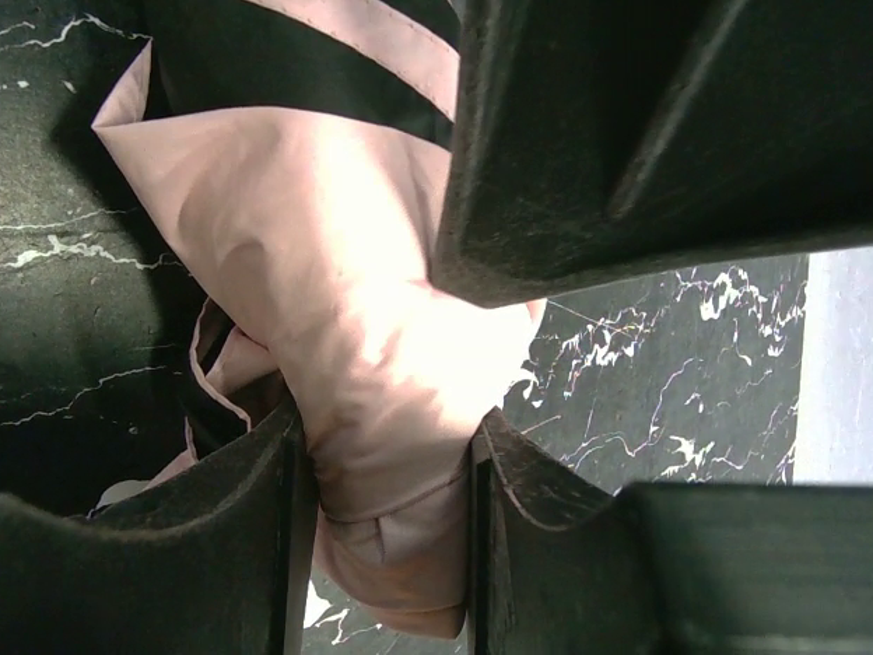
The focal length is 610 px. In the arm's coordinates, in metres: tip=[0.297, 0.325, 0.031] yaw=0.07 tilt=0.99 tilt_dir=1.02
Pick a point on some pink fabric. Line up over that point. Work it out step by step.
Pink fabric: pixel (291, 196)
Where the gripper would land: (336, 382)
Error right in the picture ~ -0.042 m
Error up in the picture ~ 0.045 m
Picture right, in the arm's axes = (cos(yaw), sin(yaw)) = (cos(0.07), sin(0.07)) = (0.998, 0.070)
Picture up, in the arm's axes = (-sin(yaw), cos(yaw)) = (-0.070, 0.998)
Move = error right * picture right + error up * picture up = -0.042 * (0.998, 0.070) + 0.045 * (-0.070, 0.998) = (-0.045, 0.042) m
Target = tip + move = (0.297, 0.325) + (-0.045, 0.042) = (0.252, 0.367) m
Length of the move = sqrt((-0.045)**2 + 0.042**2) = 0.062 m
Lined up before moving (within 0.02 m)? 0.062 >= 0.02, so no
